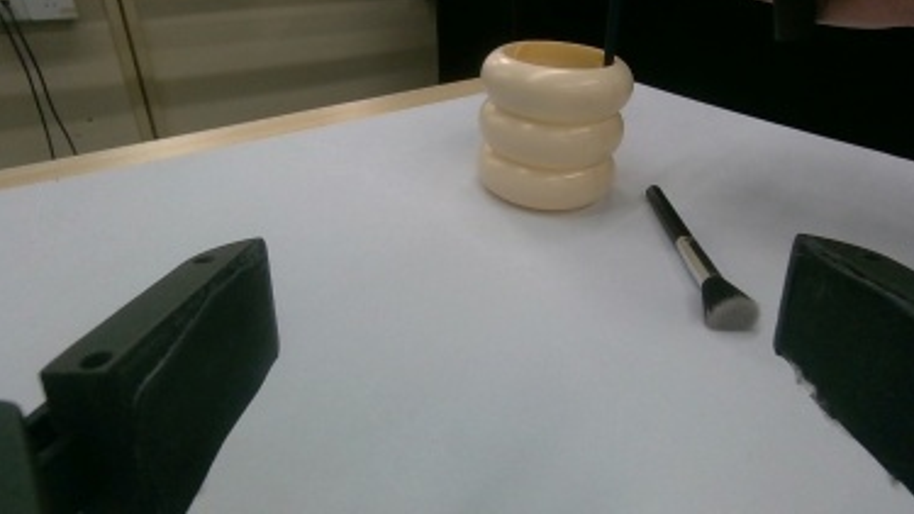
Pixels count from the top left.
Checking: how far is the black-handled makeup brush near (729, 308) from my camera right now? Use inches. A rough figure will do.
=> 10
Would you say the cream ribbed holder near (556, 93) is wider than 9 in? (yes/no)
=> No.
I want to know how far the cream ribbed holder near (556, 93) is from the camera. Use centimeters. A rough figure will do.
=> 32
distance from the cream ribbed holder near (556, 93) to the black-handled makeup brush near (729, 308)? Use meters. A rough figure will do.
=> 0.15
